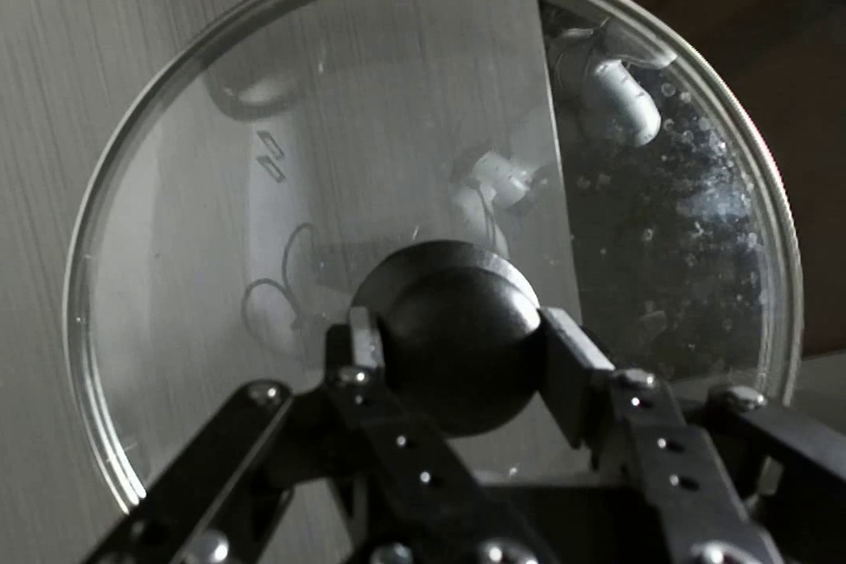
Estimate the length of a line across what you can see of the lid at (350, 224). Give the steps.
True size ≈ 24.0 cm
Opposite edges: (69, 271), (769, 155)
Apparent size = √((769 − 69)² + (271 − 155)²) = 710 px
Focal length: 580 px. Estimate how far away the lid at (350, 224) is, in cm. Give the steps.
Depth = focal length × true size / apparent size = 580 × 24.0 / 710 = 19.6 cm
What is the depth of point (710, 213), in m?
0.203
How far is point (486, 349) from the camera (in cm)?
15.4
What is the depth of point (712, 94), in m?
0.196
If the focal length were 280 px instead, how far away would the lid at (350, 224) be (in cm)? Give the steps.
Depth = focal length × true size / apparent size = 280 × 24.0 / 710 = 9.5 cm
